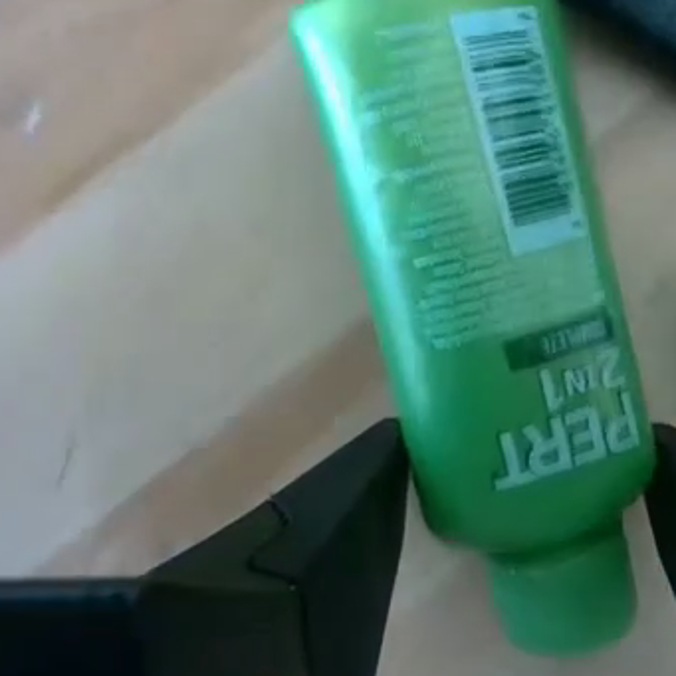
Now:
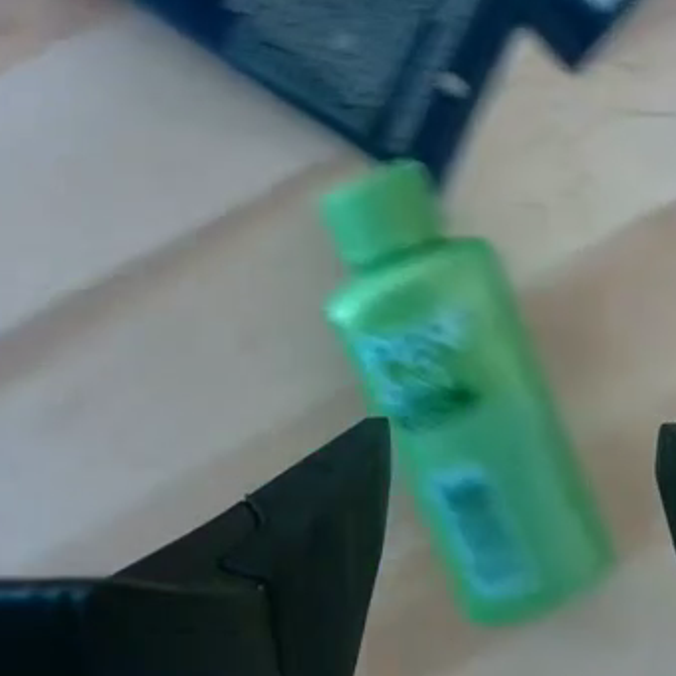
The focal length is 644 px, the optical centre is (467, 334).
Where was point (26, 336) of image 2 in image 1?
[366, 313]
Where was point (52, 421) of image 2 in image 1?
hidden
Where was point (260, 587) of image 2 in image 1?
on the gripper
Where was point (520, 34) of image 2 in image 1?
out of view
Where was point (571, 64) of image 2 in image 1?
out of view
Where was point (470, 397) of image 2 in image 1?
moved
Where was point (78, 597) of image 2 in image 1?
on the gripper
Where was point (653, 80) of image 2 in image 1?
out of view
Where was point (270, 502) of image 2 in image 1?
on the gripper
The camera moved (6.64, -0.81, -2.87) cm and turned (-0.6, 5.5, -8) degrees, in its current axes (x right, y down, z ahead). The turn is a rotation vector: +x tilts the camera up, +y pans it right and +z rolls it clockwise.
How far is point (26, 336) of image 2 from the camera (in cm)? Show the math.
Same point in image 1: (366, 313)
Lens distortion: small
Without the rotation = (366, 313) rotated by (0.6, -5.5, 8) degrees = (306, 287)
Shift in x = 306 - 26 = 280 px
Pixels from centre = 306 - 467 = -161 px
Depth = (focal length * move right - pixels from centre * move ahead) / shift = (644 * 6.64 - (-161) * (-2.87)) / 280 = (4276.16 - 462.07) / 280 = 3814.09 / 280 = 13.6 cm
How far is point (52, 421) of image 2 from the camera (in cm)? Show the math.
Same point in image 1: hidden, so can't triangulate
Estimated depth ≈ 13.8 cm
